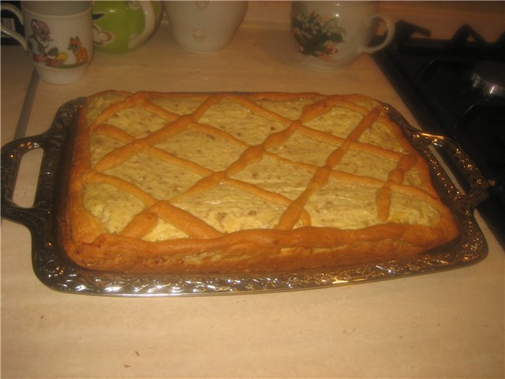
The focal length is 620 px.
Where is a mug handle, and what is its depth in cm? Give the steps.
Pixel: (387, 35)
Edges: (372, 53), (388, 17)
Span in pixels = √((388 − 372)² + (53 − 17)²) = 39 px
Actual span ≈ 5.2 cm
Distance = focal length × actual span ÷ span in pixels = 620 × 5.2 ÷ 39 = 82.7 cm
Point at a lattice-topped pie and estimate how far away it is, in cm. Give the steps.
Pixel: (245, 185)
Edges: (69, 182), (435, 192)
Span in pixels = √((435 − 69)² + (192 − 182)²) = 366 px
Actual span ≈ 36.8 cm
Distance = focal length × actual span ÷ span in pixels = 620 × 36.8 ÷ 366 = 62.3 cm
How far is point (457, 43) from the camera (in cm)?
89.8
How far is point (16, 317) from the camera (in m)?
0.560
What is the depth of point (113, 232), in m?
0.569
